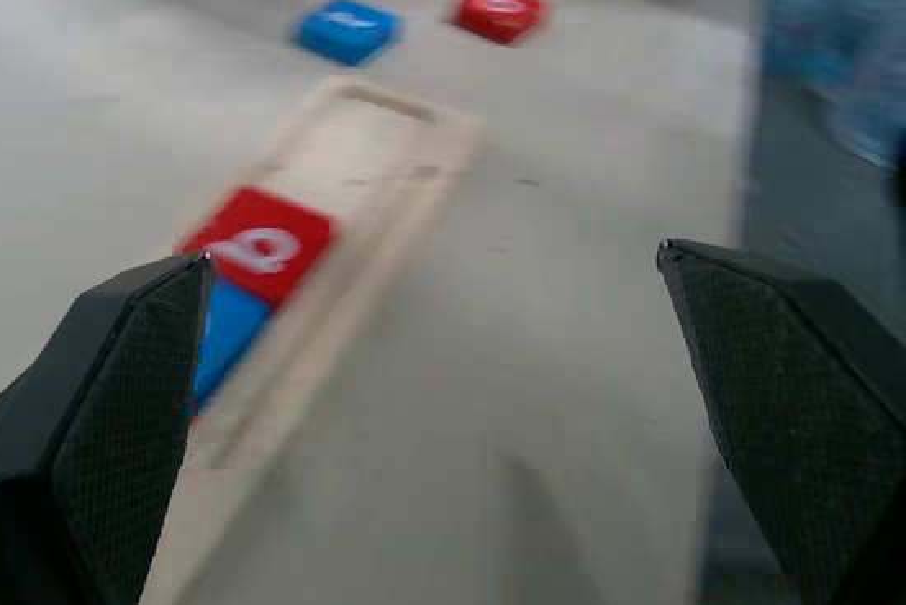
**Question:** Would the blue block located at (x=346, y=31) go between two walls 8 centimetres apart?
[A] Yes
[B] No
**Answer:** [A] Yes

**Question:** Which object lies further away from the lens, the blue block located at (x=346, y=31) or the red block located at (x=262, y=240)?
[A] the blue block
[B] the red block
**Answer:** [A] the blue block

